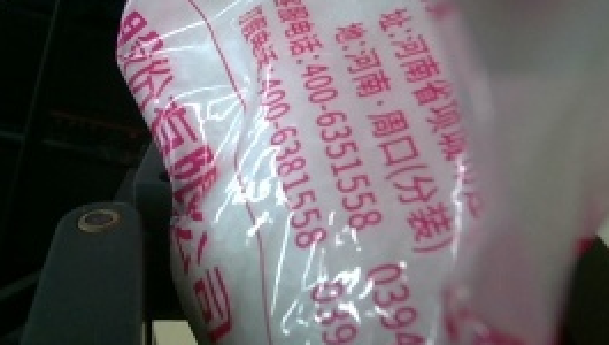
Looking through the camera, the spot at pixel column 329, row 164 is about 7 centimetres away.
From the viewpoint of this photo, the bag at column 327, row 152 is 7 centimetres away.
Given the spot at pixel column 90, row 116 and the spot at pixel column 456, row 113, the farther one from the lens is the spot at pixel column 90, row 116.
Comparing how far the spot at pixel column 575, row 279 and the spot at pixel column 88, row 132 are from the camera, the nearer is the spot at pixel column 575, row 279.
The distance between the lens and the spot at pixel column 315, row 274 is 6 centimetres.
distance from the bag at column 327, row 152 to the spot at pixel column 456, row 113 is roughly 2 centimetres
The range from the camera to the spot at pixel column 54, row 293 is 6 centimetres.
